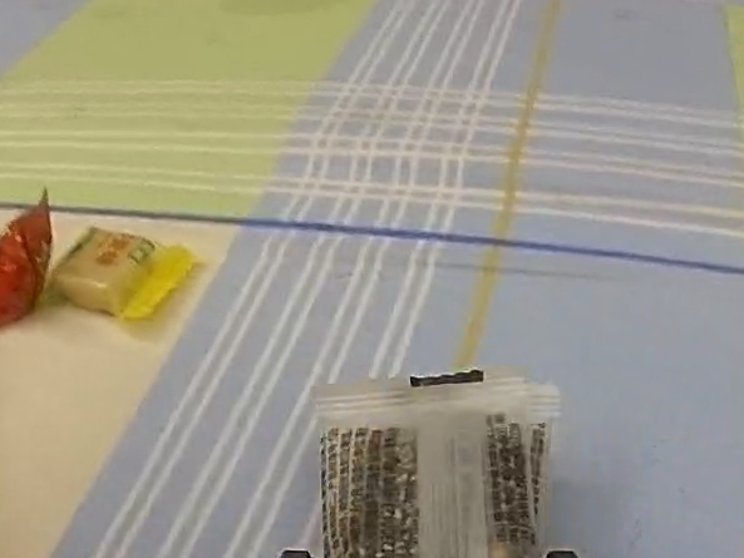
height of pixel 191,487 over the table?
Measured up from the table, pixel 191,487 is at 0.0 in.
